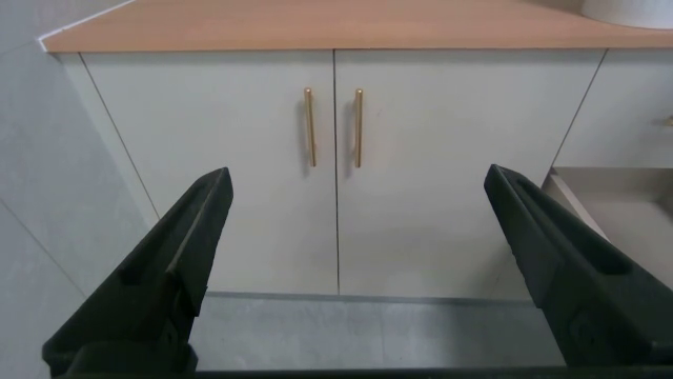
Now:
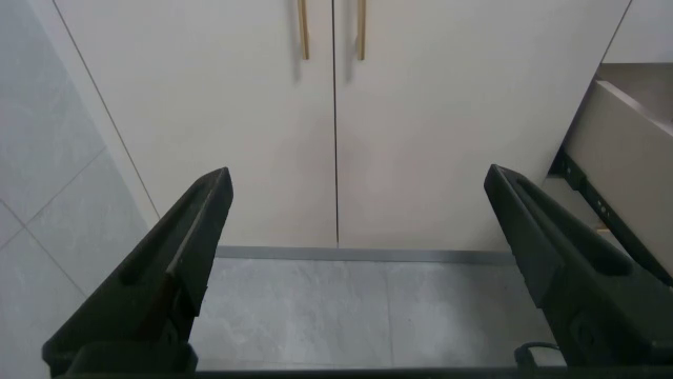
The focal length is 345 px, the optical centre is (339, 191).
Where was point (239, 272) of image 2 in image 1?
[252, 311]
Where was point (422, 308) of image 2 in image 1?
[412, 346]
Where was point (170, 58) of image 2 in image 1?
[201, 159]
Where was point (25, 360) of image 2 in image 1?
out of view
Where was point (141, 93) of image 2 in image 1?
[175, 182]
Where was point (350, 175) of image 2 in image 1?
[349, 240]
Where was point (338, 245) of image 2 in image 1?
[338, 291]
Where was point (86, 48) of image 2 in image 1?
[132, 152]
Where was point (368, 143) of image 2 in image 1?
[364, 218]
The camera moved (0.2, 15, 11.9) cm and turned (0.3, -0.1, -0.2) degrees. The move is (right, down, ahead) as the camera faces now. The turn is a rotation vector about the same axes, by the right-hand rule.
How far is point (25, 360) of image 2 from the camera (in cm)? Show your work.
Same point in image 1: out of view, so can't triangulate
Estimated depth: about 49.8 cm
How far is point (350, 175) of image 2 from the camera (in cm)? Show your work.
Same point in image 1: (349, 240)
Lens distortion: small
With the camera's turn undone = (349, 240) rotated by (-0.3, 0.1, 0.2) degrees = (349, 242)
Disparity in y = 242 - 175 = 67 px
Pixels from centre = 242 - 191 = 51 px
Depth = (focal length * move down - pixels from centre * move ahead) / disparity = (345 * 15 - 51 * 11.9) / 67 = (5175 - 606.9) / 67 = 4568.1 / 67 = 68.2 cm
